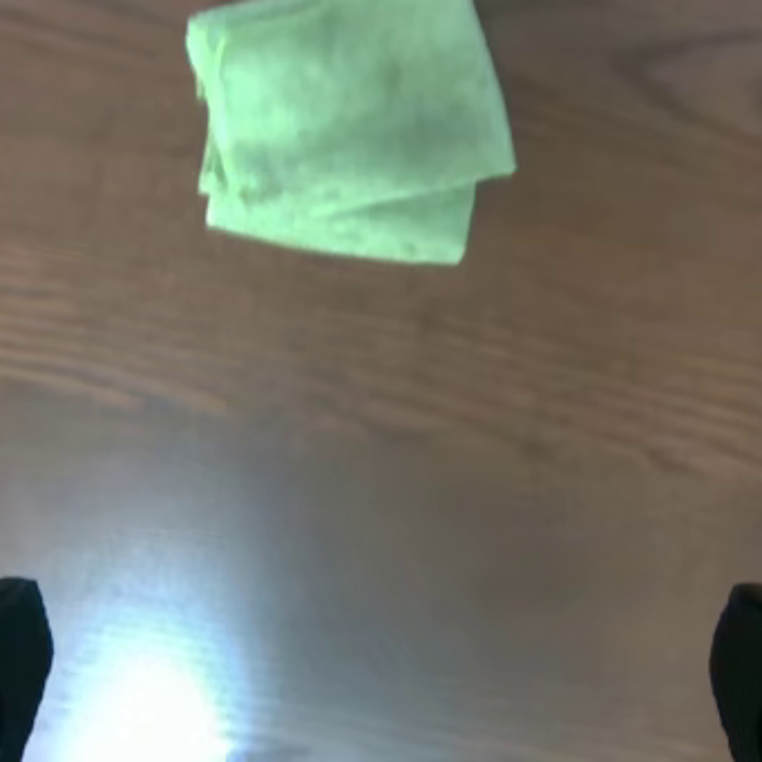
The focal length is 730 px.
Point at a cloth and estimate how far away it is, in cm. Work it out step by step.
Location: (340, 61)
Opposite edges: (207, 156), (501, 98)
Apparent size = sqrt((501 - 207)**2 + (156 - 98)**2) = 300 px
Physical size ~ 16.1 cm
Depth = focal length * physical size / apparent size = 730 * 16.1 / 300 = 39.2 cm
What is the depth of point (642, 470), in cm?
44.1
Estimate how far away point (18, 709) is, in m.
0.09
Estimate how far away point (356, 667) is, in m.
0.42
